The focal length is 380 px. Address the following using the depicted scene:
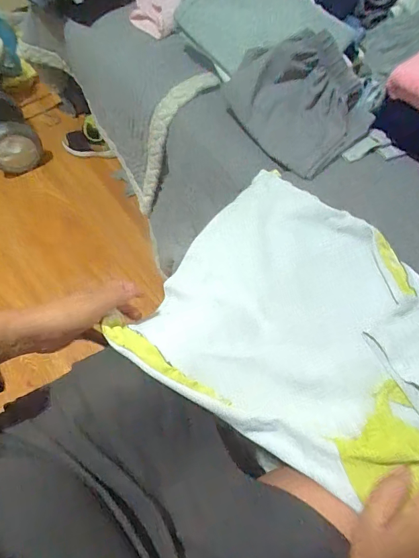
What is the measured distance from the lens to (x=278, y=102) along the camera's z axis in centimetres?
61.6

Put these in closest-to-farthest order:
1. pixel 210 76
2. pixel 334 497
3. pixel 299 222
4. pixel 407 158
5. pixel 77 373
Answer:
pixel 334 497 → pixel 77 373 → pixel 299 222 → pixel 407 158 → pixel 210 76

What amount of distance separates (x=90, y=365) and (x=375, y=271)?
0.366m

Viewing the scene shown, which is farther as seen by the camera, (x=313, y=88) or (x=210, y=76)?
(x=210, y=76)

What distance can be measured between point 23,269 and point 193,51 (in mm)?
729

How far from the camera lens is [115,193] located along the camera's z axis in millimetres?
1143

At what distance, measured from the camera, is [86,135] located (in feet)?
3.872

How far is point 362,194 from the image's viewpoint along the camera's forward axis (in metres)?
0.570

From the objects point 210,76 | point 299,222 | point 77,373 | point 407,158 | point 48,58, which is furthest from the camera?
point 48,58

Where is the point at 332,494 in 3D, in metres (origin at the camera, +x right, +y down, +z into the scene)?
(0.120, 0.209, 0.370)

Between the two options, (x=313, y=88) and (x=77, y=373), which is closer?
(x=77, y=373)

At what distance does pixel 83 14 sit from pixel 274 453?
3.257ft

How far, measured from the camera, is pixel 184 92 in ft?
2.264

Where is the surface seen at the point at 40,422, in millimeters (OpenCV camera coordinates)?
(-173, 148, 392)

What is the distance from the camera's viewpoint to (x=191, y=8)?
676mm

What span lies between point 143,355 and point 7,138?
994 millimetres

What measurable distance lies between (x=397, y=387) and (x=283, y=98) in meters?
0.464

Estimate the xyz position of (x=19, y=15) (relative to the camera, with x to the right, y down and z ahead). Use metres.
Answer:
(-0.780, -1.079, 1.562)

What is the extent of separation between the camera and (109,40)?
94.9 centimetres

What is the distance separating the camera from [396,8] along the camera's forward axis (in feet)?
2.356

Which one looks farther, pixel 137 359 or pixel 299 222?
pixel 299 222

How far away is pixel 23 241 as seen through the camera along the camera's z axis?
3.579 feet

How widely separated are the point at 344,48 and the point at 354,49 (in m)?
0.041
